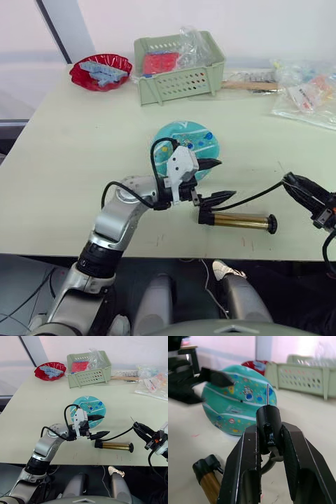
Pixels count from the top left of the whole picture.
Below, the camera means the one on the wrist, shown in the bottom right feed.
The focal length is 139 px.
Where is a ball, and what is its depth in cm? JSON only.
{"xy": [238, 402], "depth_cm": 32.0}
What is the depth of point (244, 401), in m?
0.318
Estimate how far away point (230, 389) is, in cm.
32.1
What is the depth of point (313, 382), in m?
0.502
